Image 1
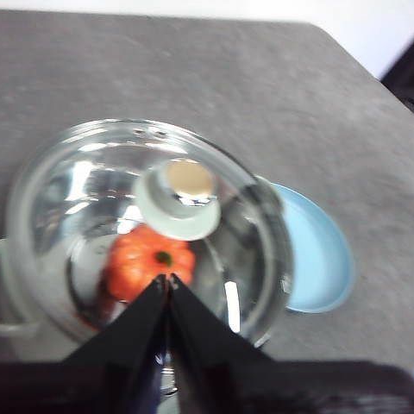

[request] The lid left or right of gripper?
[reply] Left
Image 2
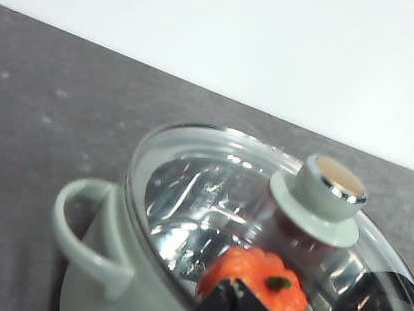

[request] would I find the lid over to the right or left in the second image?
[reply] Right
